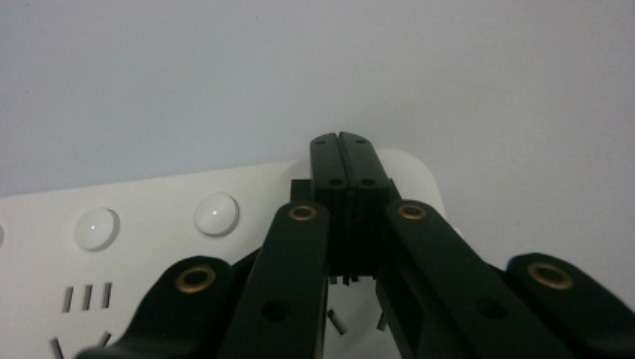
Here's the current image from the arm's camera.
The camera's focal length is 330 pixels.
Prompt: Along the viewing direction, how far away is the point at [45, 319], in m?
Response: Somewhere near 0.102 metres.

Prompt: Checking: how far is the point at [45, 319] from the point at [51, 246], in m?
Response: Estimated: 0.024 metres.

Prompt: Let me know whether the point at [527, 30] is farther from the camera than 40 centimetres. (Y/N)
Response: N

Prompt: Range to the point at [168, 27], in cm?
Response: Its depth is about 19.3 centimetres.

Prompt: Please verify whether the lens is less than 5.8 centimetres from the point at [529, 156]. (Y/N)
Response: N

